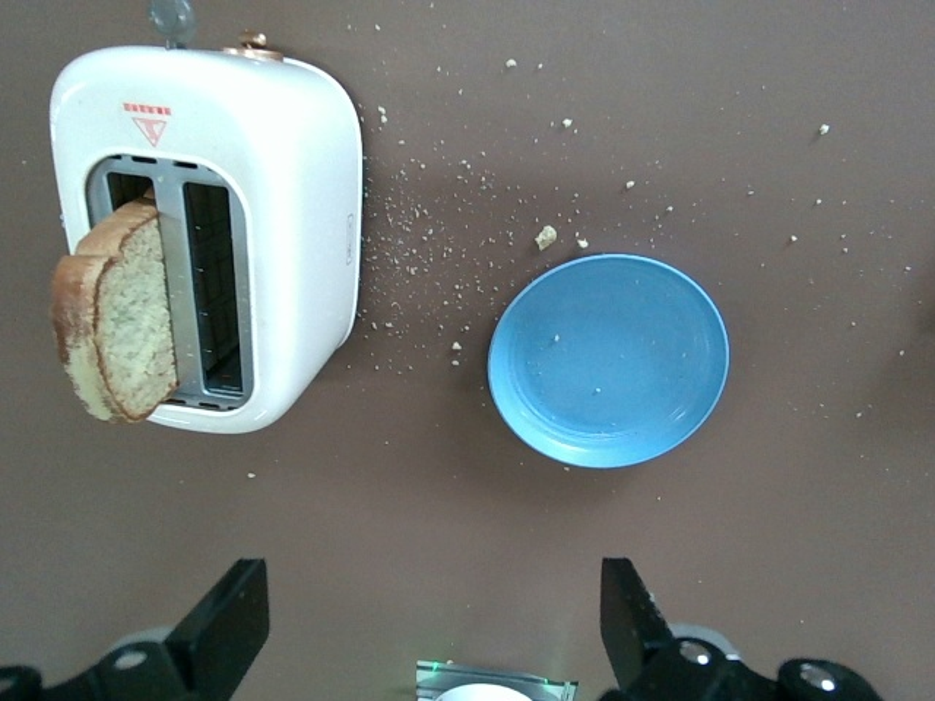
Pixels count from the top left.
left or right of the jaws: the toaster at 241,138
left
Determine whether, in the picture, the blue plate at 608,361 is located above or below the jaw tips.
Above.
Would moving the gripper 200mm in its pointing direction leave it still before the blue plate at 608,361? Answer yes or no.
Yes.
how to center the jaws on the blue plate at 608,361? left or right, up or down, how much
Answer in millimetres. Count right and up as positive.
[127, 30]
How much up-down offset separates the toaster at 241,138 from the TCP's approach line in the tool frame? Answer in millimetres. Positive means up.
161
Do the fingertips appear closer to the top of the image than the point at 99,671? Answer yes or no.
Yes.
